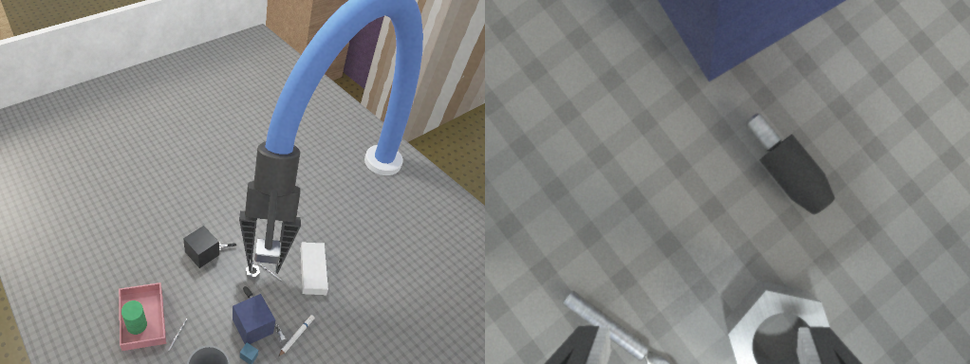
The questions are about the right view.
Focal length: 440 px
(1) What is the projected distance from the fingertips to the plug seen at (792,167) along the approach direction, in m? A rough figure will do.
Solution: 0.03
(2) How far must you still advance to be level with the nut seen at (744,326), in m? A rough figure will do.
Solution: 0.01
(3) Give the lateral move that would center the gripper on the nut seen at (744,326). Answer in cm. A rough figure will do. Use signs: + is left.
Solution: -1
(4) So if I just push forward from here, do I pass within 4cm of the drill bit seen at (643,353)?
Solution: Yes
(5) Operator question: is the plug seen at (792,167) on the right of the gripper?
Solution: Yes
